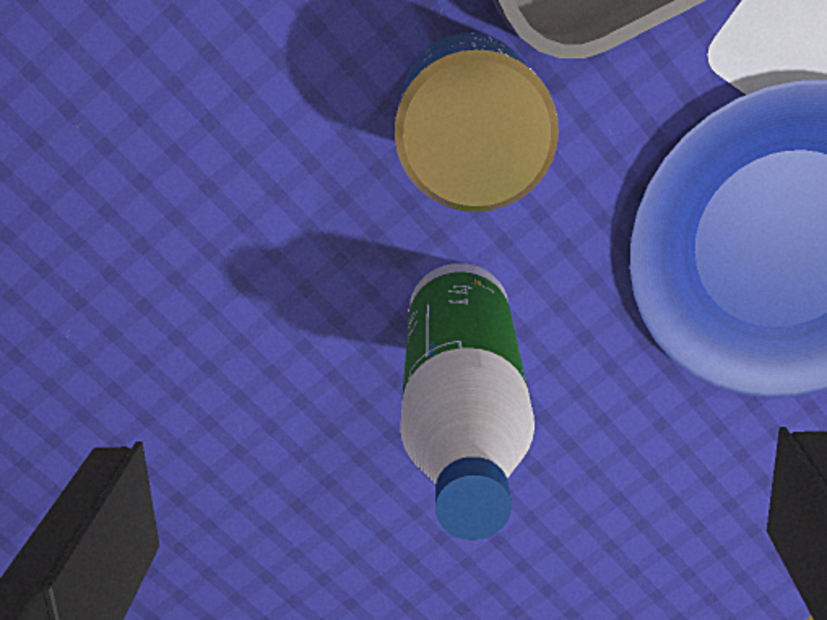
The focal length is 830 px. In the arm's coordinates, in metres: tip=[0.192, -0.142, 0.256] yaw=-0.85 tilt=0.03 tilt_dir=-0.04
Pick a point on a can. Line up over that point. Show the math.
Can: at (475, 124)
Spot straight below the gripper: (442, 114)
Offset right in the picture ≈ 0.014 m
Offset up in the picture ≈ -0.005 m
Picture right, in the arm's axes = (cos(yaw), sin(yaw)) = (cos(-0.85), sin(-0.85)) = (0.660, -0.751)
Picture up, in the arm's axes = (-sin(yaw), cos(yaw)) = (0.751, 0.660)
Move = offset right · picture right + offset up · picture up = 0.014 · (0.660, -0.751) + (-0.005) · (0.751, 0.660) = (0.005, -0.014) m
Goal = tip + move = (0.192, -0.142) + (0.005, -0.014) = (0.197, -0.156) m
Distance to move = √(0.005² + (-0.014)²) = 0.015 m
Lined up before the move (within 0.02 m)? 0.015 < 0.02, so yes
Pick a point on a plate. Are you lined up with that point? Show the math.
Plate: at (795, 239)
Spot straight below the gripper: (442, 114)
Offset right in the picture ≈ 0.213 m
Offset up in the picture ≈ -0.099 m
Picture right, in the arm's axes = (cos(yaw), sin(yaw)) = (cos(-0.85), sin(-0.85)) = (0.660, -0.751)
Picture up, in the arm's axes = (-sin(yaw), cos(yaw)) = (0.751, 0.660)
Move = offset right · picture right + offset up · picture up = 0.213 · (0.660, -0.751) + (-0.099) · (0.751, 0.660) = (0.066, -0.225) m
Goal = tip + move = (0.192, -0.142) + (0.066, -0.225) = (0.258, -0.367) m
Distance to move = √(0.066² + (-0.225)²) = 0.234 m
Lined up (within 0.02 m)? 0.234 ≥ 0.02, so no
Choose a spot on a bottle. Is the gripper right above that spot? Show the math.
Bottle: at (465, 398)
Spot straight below the gripper: (442, 114)
Offset right in the picture ≈ 0.006 m
Offset up in the picture ≈ -0.117 m
Picture right, in the arm's axes = (cos(yaw), sin(yaw)) = (cos(-0.85), sin(-0.85)) = (0.660, -0.751)
Picture up, in the arm's axes = (-sin(yaw), cos(yaw)) = (0.751, 0.660)
Move = offset right · picture right + offset up · picture up = 0.006 · (0.660, -0.751) + (-0.117) · (0.751, 0.660) = (-0.084, -0.082) m
Goal = tip + move = (0.192, -0.142) + (-0.084, -0.082) = (0.108, -0.224) m
Distance to move = √((-0.084)² + (-0.082)²) = 0.117 m
Lined up (within 0.02 m)? 0.117 ≥ 0.02, so no
